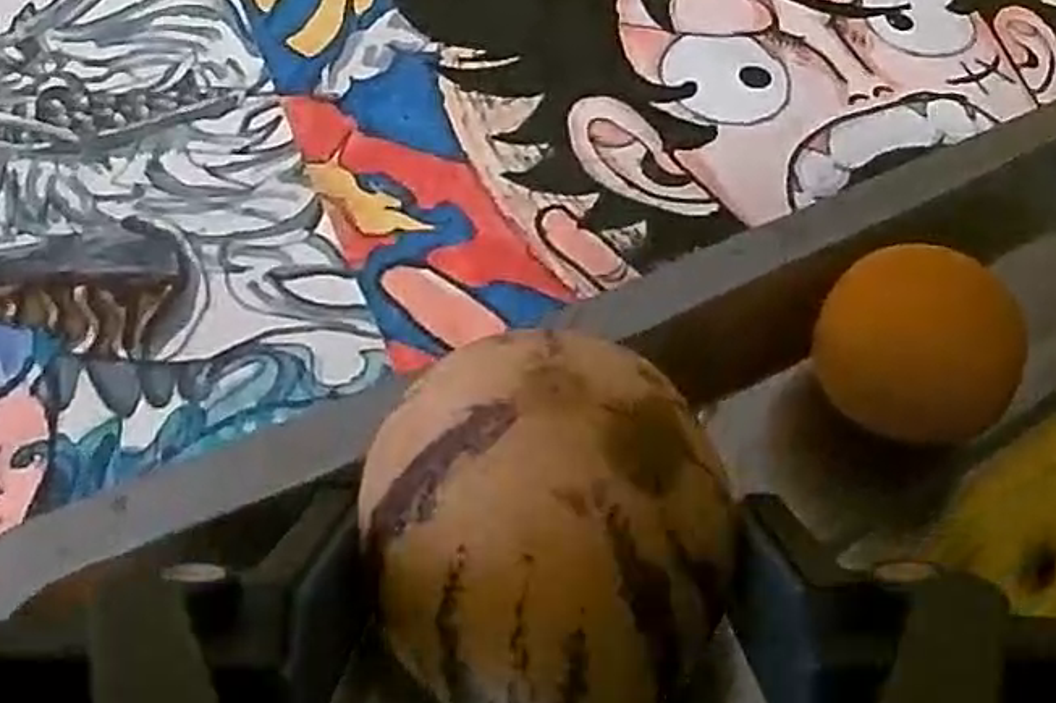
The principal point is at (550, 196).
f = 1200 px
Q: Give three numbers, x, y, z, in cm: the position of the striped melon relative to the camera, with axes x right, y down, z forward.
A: (0.0, 3.2, 13.2)
